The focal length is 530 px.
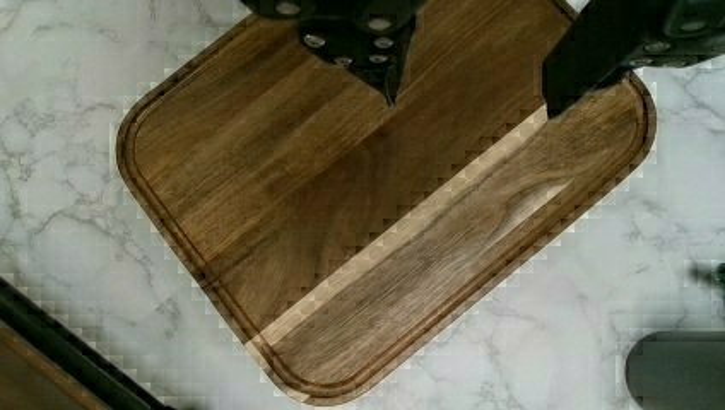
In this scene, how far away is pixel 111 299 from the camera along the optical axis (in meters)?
0.447

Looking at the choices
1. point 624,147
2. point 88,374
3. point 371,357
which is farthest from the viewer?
point 624,147

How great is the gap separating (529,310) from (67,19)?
1.624ft

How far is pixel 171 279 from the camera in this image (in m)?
0.448

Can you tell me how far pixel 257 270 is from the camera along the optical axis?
0.432 metres

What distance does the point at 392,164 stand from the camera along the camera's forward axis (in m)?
0.444

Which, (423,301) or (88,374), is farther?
(423,301)

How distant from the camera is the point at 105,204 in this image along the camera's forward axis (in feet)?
1.512

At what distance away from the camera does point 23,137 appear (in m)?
0.475

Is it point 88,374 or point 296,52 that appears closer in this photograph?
point 88,374

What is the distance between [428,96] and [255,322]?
0.237m

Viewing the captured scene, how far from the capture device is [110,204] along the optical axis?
461mm

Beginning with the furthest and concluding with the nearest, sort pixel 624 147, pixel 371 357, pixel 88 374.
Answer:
pixel 624 147
pixel 371 357
pixel 88 374

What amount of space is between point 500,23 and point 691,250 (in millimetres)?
251

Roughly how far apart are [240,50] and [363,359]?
289mm

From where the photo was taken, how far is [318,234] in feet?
1.429

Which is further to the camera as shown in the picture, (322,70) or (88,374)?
(322,70)

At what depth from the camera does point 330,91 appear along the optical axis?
46.0 centimetres

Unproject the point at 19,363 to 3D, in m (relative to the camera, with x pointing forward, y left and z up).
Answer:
(0.392, 0.261, -0.121)

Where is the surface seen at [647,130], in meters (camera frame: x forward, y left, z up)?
(0.451, -0.236, 0.059)

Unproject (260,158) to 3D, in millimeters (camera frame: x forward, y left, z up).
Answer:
(450, 94, 36)

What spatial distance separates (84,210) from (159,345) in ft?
0.445

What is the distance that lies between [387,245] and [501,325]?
4.53 inches
